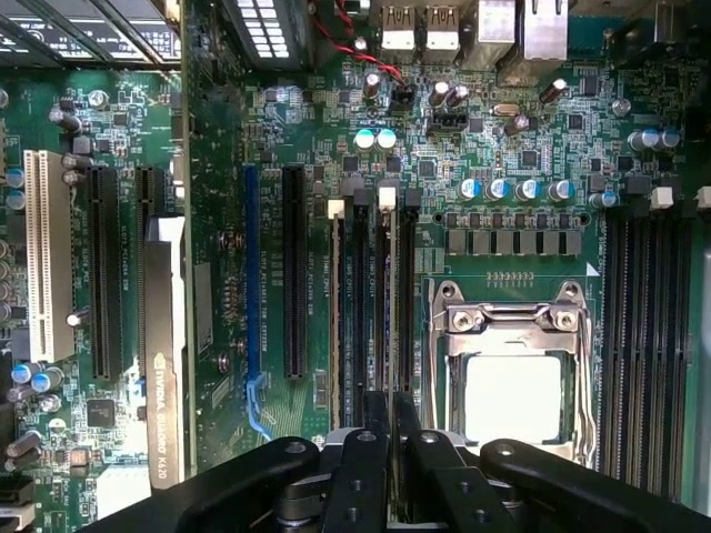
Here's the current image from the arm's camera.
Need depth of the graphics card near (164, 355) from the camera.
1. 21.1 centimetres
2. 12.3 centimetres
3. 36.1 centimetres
2.

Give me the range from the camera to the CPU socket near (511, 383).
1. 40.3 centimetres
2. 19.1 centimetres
2.

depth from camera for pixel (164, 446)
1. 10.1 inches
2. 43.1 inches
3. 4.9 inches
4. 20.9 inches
3.

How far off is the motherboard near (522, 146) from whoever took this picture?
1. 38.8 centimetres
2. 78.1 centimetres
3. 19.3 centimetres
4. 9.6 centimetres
3.

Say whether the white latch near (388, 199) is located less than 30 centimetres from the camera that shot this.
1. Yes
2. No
1.

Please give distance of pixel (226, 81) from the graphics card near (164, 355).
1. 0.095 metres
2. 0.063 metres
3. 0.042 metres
1.

